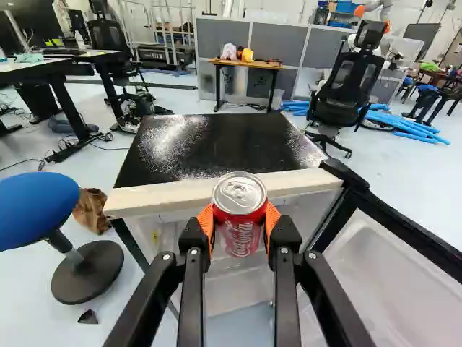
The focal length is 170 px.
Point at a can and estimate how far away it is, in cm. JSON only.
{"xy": [240, 196], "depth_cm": 16.2}
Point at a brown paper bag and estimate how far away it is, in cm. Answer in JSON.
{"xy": [87, 212], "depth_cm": 103.0}
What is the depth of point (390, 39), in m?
2.420
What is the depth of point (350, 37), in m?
1.961
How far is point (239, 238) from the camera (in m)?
0.180
